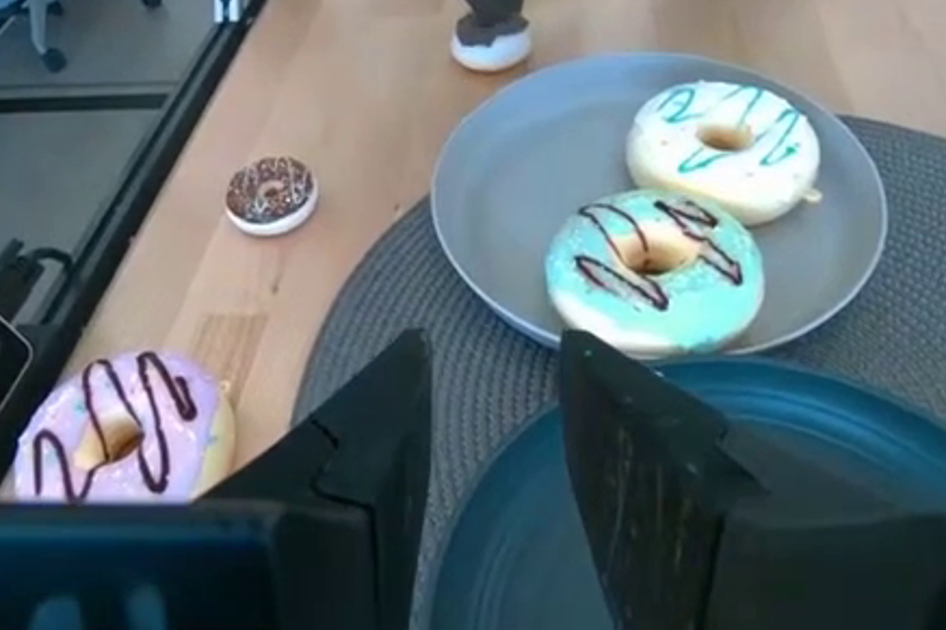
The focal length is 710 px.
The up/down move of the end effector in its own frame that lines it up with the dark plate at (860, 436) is 83 mm down.
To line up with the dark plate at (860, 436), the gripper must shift right.
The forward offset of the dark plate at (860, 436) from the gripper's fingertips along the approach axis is 107 mm.
